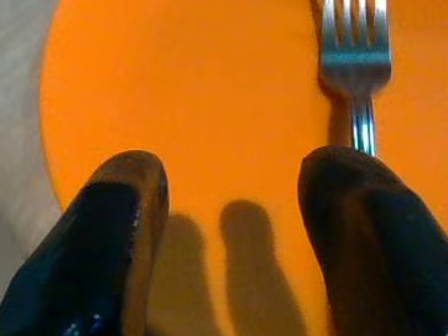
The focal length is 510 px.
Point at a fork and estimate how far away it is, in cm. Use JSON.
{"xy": [354, 53], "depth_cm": 17.7}
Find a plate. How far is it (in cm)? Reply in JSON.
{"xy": [181, 50], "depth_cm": 20.4}
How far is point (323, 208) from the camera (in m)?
0.089
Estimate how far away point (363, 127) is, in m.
0.157
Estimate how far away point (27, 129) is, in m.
0.207
